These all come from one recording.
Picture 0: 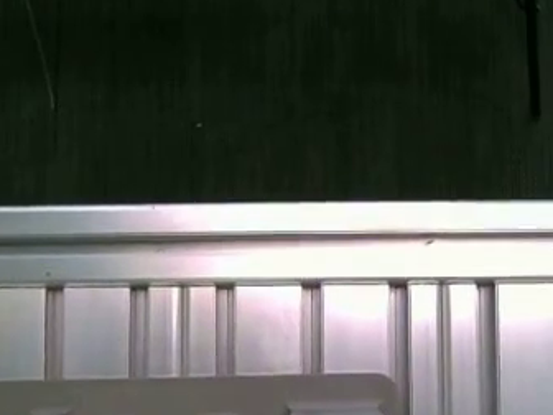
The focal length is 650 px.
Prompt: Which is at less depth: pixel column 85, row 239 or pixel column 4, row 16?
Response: Pixel column 85, row 239, I think.

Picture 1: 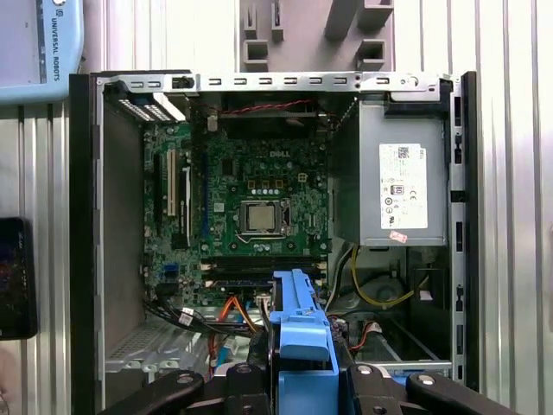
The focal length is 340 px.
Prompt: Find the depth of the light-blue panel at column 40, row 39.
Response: That's 433 millimeters.

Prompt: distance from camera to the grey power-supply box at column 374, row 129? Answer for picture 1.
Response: Close to 312 millimeters.

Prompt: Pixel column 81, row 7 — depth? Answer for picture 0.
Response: About 1185 millimeters.

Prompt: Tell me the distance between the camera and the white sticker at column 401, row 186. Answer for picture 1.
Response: Approximately 312 millimeters.

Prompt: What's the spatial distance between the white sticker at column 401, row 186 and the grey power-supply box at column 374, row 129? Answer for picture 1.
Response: roughly 57 millimeters

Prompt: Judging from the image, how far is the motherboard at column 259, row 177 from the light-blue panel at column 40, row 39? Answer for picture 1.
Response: They're about 331 millimeters apart.

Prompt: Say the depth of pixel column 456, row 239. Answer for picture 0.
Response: Close to 296 millimeters.

